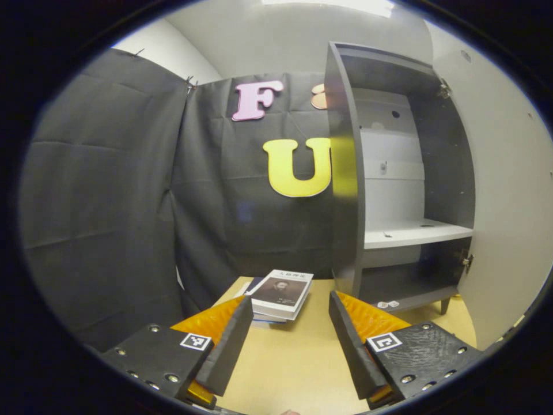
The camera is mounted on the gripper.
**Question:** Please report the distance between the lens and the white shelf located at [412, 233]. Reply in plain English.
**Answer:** The camera is separated from the white shelf located at [412, 233] by 38.4 cm.

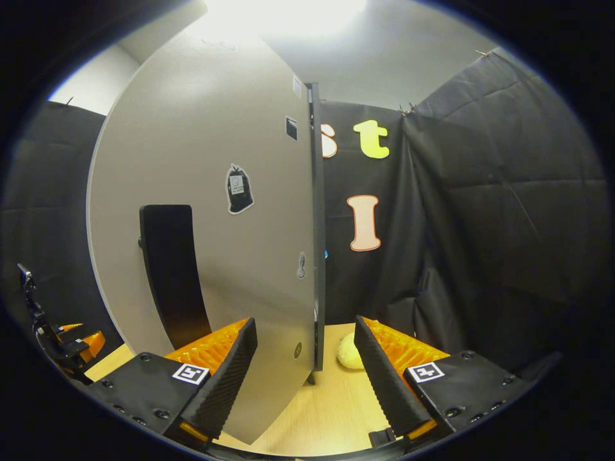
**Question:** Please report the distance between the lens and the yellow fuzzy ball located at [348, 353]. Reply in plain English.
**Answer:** The camera is separated from the yellow fuzzy ball located at [348, 353] by 54.4 cm.

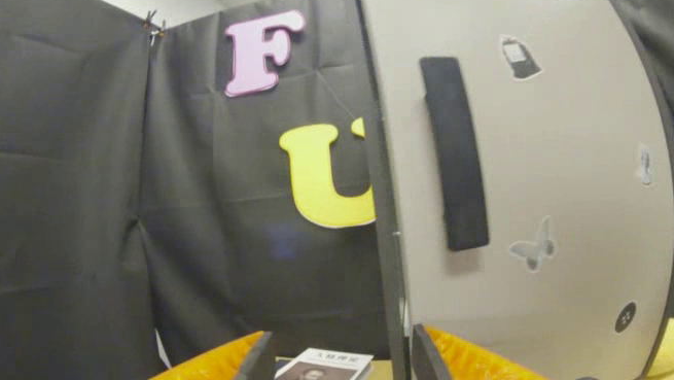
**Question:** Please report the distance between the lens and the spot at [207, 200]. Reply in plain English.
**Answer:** The camera is separated from the spot at [207, 200] by 99.7 cm.

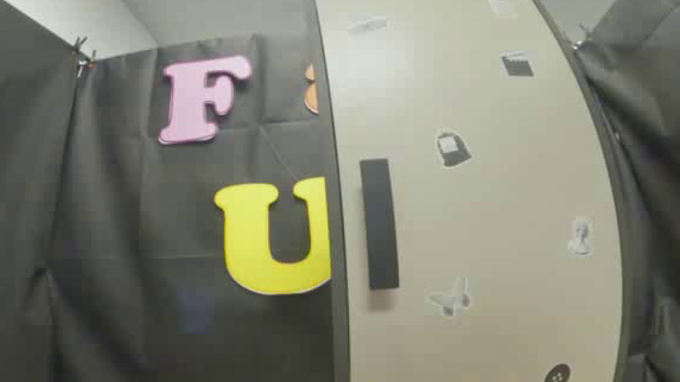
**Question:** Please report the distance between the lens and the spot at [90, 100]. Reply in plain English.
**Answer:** The camera is separated from the spot at [90, 100] by 108.6 cm.

